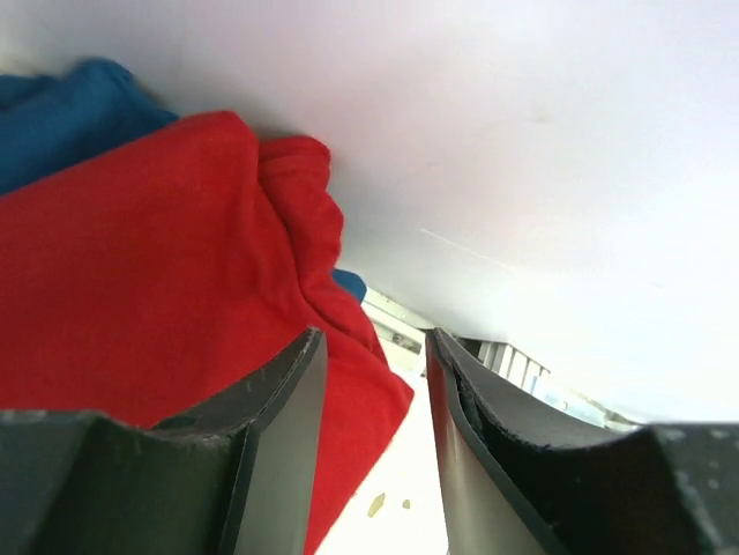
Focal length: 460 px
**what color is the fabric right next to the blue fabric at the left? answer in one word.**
red

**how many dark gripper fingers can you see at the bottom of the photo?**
there are two gripper fingers.

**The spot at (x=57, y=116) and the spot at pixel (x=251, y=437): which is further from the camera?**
Probably the spot at (x=57, y=116).

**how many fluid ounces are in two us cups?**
two us cups is 16 fluid ounces.

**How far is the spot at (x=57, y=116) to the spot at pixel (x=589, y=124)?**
Best guess: 197 mm.

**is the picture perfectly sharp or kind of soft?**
it's kind of soft and a bit blurry, especially on the fabric.

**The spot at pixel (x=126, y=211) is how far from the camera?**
Depth: 164 mm.

